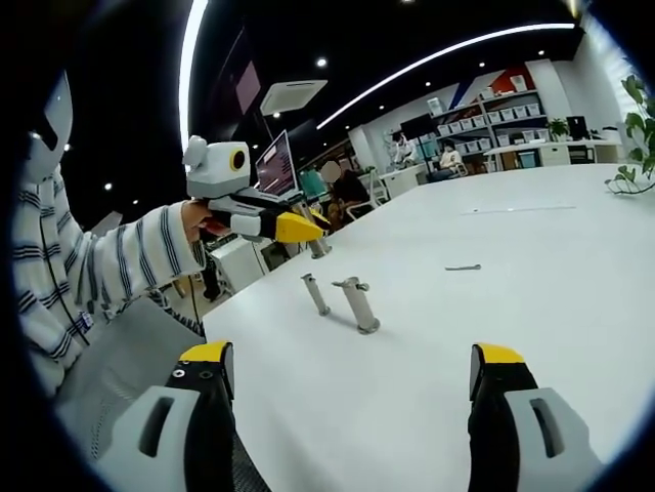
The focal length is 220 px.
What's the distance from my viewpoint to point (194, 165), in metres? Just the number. 0.188
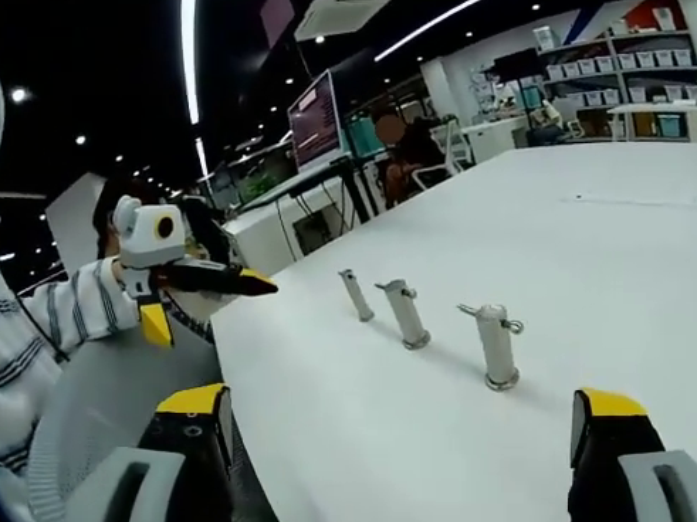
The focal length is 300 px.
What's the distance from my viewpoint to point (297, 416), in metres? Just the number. 0.241
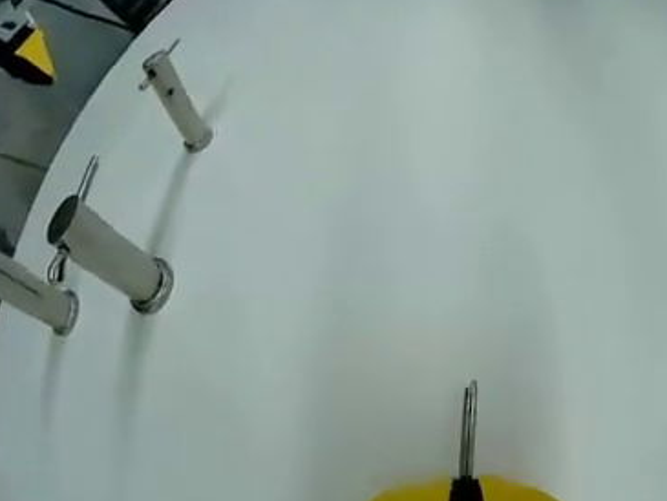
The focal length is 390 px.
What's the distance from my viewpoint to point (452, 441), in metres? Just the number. 0.114
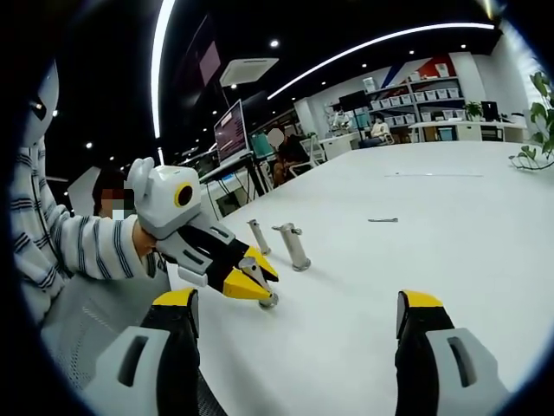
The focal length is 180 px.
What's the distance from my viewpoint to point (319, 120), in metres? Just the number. 5.640
